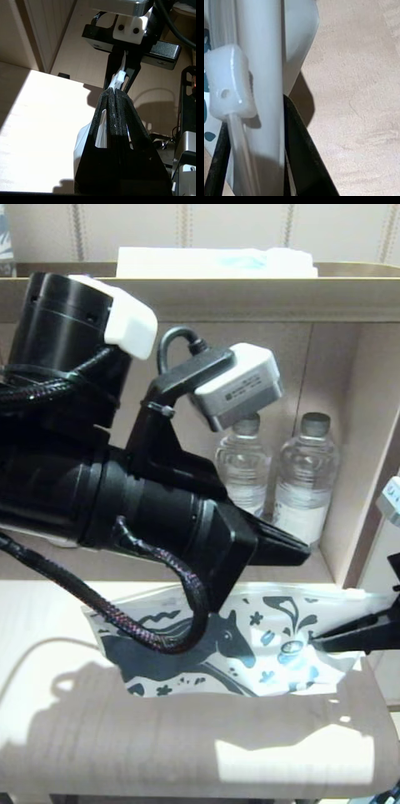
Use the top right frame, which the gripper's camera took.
1. How much farther into the scene does point (x=366, y=145) lie than the white slider located at (x=231, y=82)?
14.9 centimetres
2. So how far away from us is point (x=352, y=32) in this picture?
24.2 centimetres
3. how far between point (x=348, y=150) and the white slider located at (x=231, y=82)
15.7 centimetres
4. Please tell me the depth of point (x=350, y=159) as seen from the camera.
21.4 centimetres
5. At what distance from the camera does point (x=348, y=150) appear?
21.6 centimetres
6. What's the as-the-crow-flies distance from point (x=352, y=32) to point (x=366, y=145)?
7.1 centimetres
7. Checking: how far is point (x=363, y=125) from my camera right now?
22.0 centimetres
8. quick q: point (x=346, y=171) under 13 centimetres from the cam? Answer yes or no.
No
